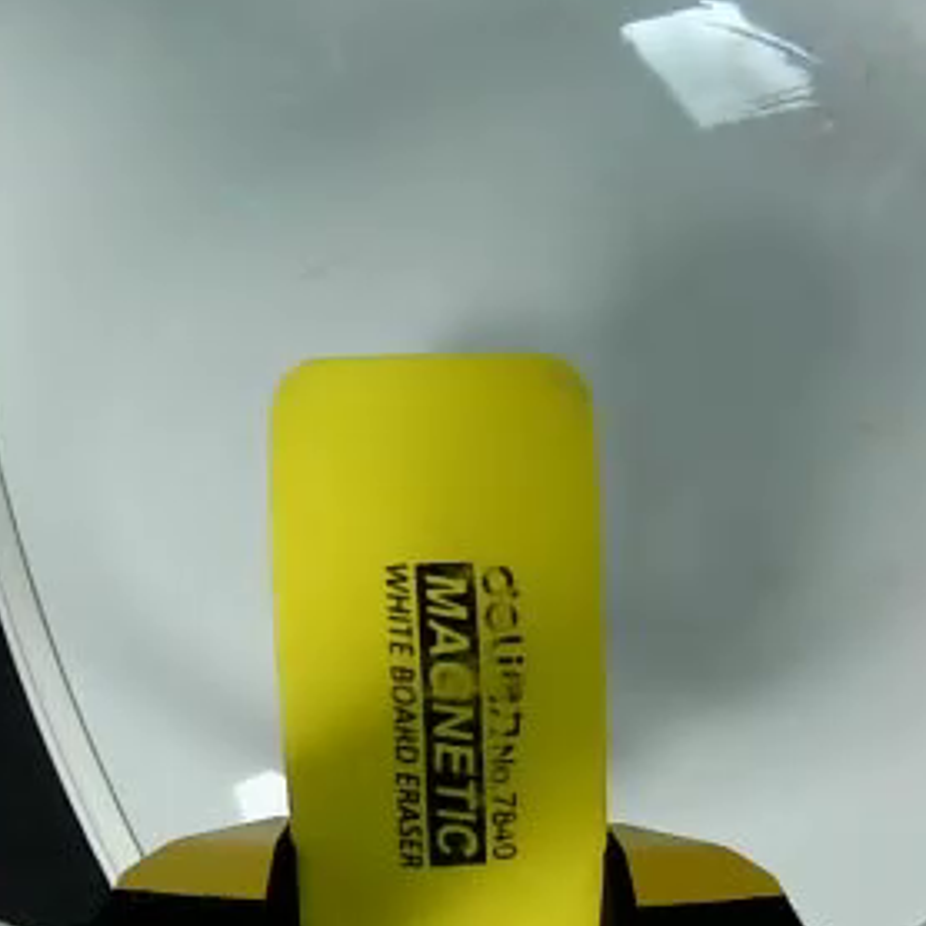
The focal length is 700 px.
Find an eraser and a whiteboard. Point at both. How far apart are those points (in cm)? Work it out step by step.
Eraser: at (434, 544), depth ≈ 9.4 cm
Whiteboard: at (701, 211), depth ≈ 18.1 cm
Offset in the image plane ≈ 12.1 cm
Depth offset = 18.1 − 9.4 = 8.7 cm
Straight-line distance = √(offset in the image plane² + depth offset²) = √(12.1² + 8.7²) = 14.9 cm
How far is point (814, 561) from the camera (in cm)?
17.0
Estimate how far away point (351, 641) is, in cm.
9.2
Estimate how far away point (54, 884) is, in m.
0.187
